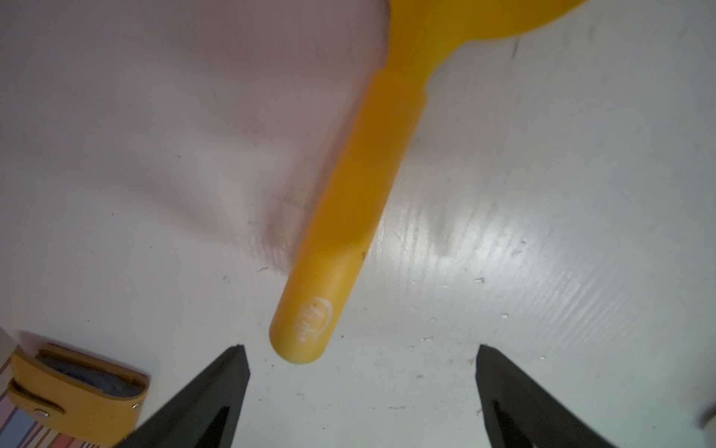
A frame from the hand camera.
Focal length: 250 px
Q1. I want to know how far the yellow shovel @ (348, 217) is from the camera. In millimeters, please.
A1. 82 mm.

Q2. I want to know how far the surface at (116, 233) is from the camera. In millimeters, please.
A2. 115 mm.

Q3. I want to know how far the surface at (527, 225) is from the camera. In millimeters, please.
A3. 102 mm.

Q4. I want to know how far the surface at (260, 331) is from the camera. In millimeters, please.
A4. 147 mm.

